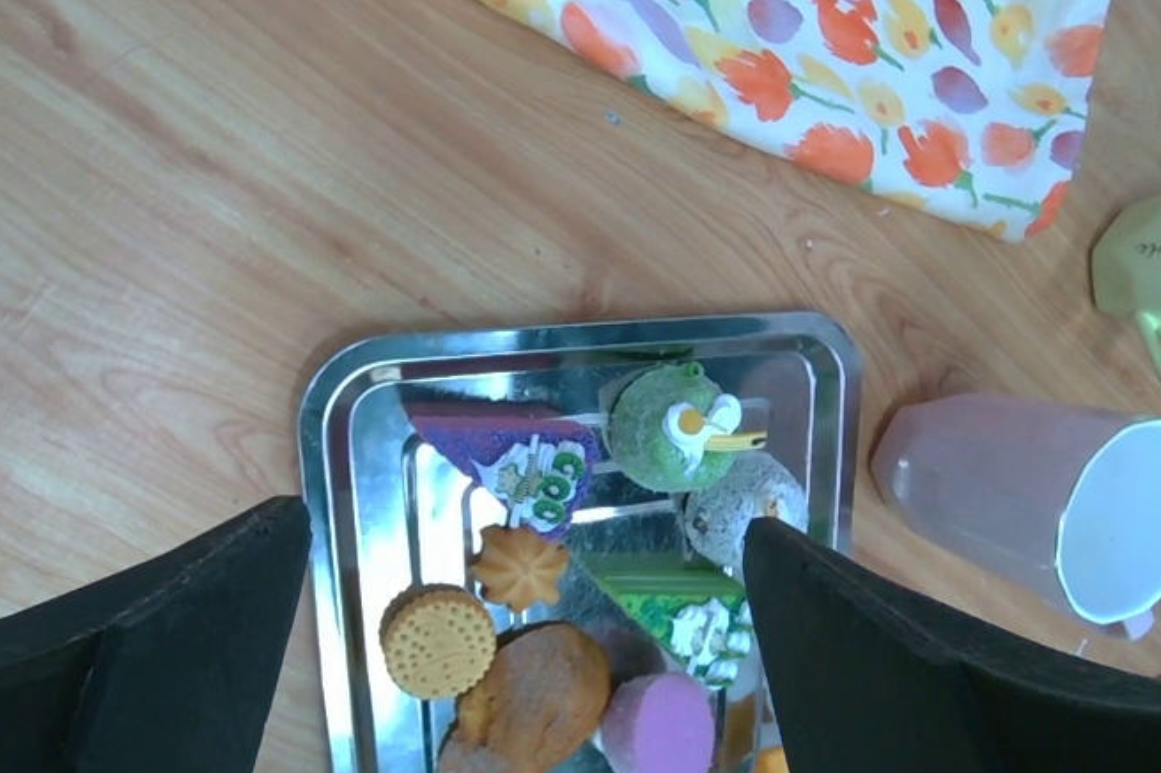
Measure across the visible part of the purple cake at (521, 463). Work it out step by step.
Physical size ≈ 7.7 cm
Edges: (406, 409), (586, 493)
Size in pixels = √((586 - 406)² + (493 - 409)²) = 199 px
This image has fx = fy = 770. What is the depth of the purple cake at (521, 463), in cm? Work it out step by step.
Distance from the camera = focal length × physical size / size in pixels = 770 × 7.7 / 199 = 29.8 cm
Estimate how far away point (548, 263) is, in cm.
31.6
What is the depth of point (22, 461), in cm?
27.0
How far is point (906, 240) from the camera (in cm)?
36.9
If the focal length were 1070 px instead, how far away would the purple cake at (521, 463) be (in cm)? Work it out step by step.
Distance from the camera = focal length × physical size / size in pixels = 1070 × 7.7 / 199 = 41.4 cm
